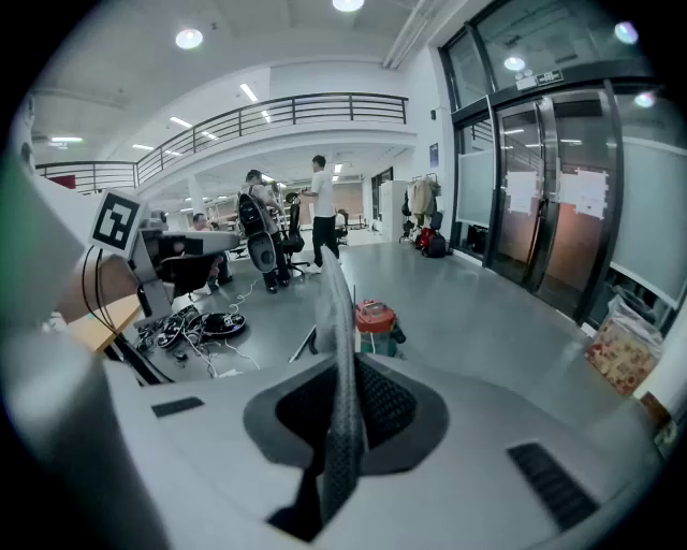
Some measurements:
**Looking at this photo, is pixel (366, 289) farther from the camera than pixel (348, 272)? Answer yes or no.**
no

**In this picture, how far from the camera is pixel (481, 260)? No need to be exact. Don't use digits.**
eight feet

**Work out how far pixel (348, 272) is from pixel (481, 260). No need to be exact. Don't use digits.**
eight feet

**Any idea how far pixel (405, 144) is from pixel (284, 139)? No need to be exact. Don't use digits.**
nine feet

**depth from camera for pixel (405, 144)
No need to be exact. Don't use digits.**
ten feet

